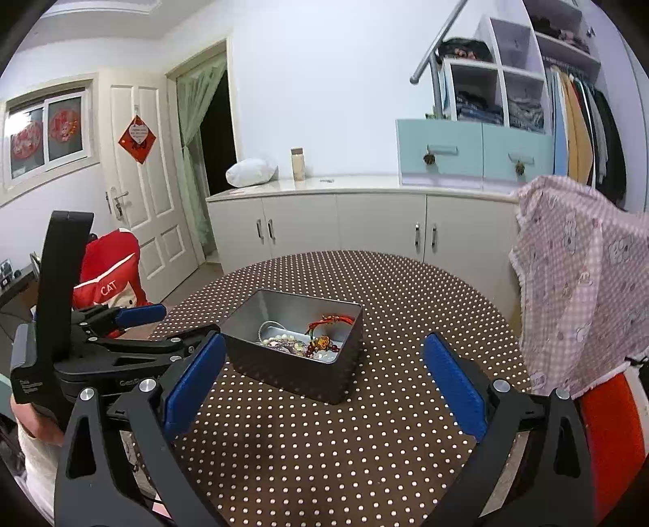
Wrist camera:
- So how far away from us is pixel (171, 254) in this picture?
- 1.93 m
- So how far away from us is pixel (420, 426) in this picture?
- 0.19 m
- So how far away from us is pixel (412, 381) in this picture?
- 0.24 m
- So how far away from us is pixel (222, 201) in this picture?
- 1.24 m
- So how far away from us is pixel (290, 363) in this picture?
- 0.22 m
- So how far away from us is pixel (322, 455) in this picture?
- 0.18 m
